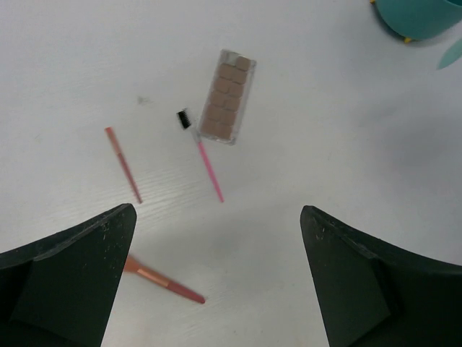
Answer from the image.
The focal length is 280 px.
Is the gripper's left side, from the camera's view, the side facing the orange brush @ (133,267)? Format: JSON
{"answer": "yes"}
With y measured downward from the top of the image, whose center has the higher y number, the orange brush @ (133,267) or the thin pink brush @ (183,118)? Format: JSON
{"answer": "the orange brush"}
